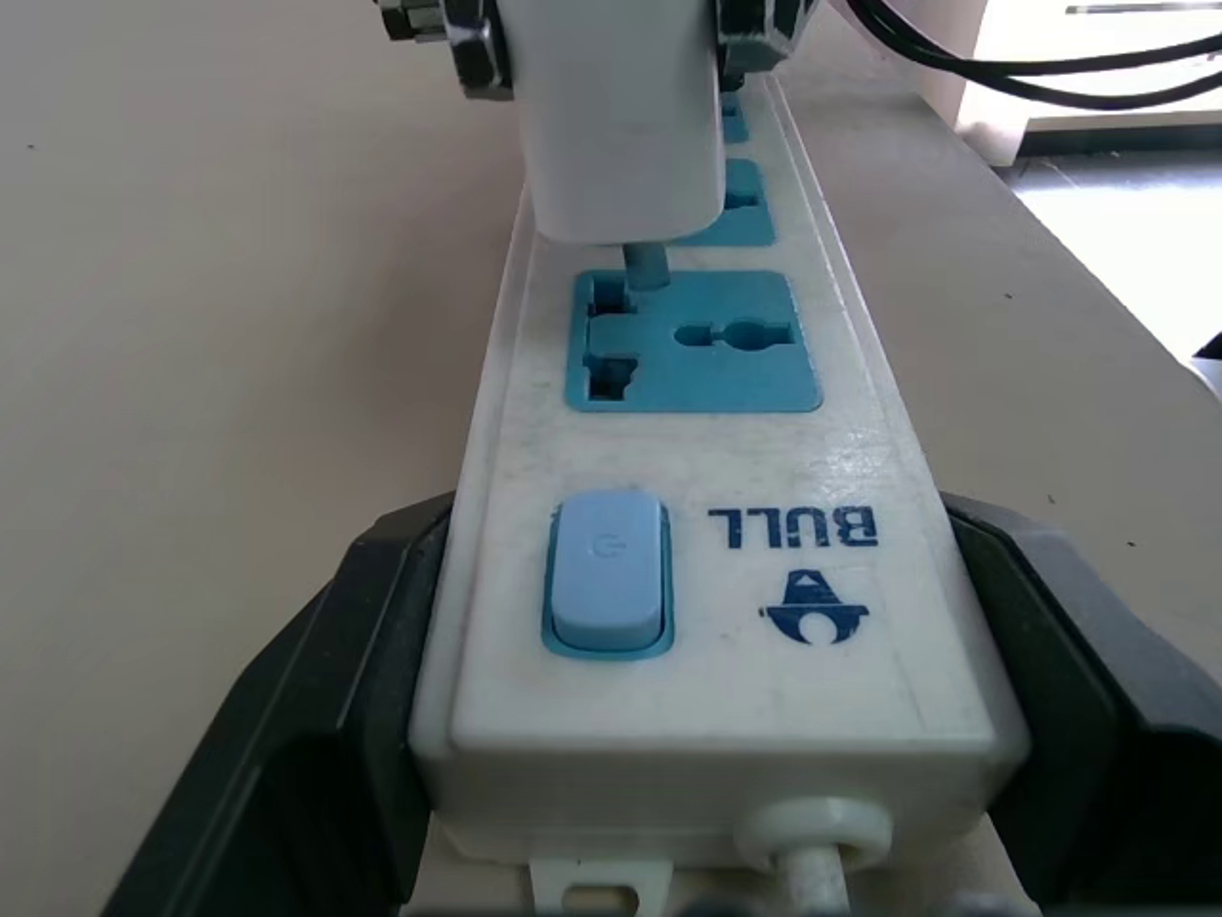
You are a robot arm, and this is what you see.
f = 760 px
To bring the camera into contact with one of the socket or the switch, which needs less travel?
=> The switch.
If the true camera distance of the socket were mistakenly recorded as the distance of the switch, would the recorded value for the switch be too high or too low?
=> Too high.
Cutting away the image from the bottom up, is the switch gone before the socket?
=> Yes.
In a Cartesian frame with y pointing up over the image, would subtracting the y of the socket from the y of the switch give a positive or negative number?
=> Negative.
